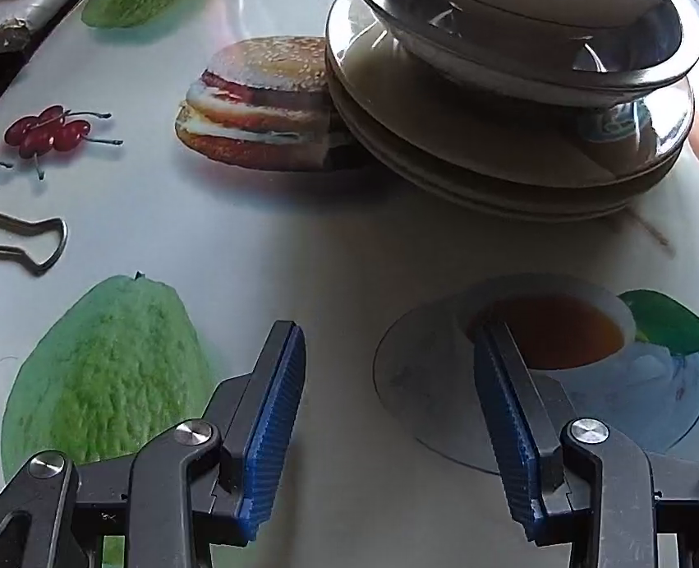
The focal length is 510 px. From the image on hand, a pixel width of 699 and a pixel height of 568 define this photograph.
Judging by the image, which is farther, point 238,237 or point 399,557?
point 238,237

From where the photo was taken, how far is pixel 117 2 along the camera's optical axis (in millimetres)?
232

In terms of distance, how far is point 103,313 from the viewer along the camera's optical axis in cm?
14.9

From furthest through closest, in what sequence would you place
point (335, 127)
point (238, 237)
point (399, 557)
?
point (335, 127) > point (238, 237) > point (399, 557)

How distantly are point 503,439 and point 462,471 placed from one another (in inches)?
1.64

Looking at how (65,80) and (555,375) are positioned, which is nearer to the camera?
(555,375)

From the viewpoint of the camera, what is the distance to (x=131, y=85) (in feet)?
0.65

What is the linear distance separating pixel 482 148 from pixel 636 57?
6.8 cm

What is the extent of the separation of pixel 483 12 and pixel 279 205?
0.09 meters

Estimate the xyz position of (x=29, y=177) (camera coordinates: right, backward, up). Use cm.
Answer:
(-13.4, -17.5, 3.9)

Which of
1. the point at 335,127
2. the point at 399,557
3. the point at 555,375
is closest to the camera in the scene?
the point at 399,557

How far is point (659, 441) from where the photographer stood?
0.13m

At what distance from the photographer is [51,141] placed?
0.604 ft

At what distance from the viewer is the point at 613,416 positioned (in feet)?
0.44

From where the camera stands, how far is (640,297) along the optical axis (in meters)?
0.15

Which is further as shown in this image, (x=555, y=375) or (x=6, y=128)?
(x=6, y=128)

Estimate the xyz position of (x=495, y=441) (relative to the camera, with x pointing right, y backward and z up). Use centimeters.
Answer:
(3.0, -9.9, -3.4)

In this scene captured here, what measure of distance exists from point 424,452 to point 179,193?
119 mm

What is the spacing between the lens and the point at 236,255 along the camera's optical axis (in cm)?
16.0

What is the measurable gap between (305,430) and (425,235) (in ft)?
0.24

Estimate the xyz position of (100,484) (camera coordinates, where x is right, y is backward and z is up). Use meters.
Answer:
(-0.043, -0.075, -0.036)

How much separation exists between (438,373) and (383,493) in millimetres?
38

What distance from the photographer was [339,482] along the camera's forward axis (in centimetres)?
12.8
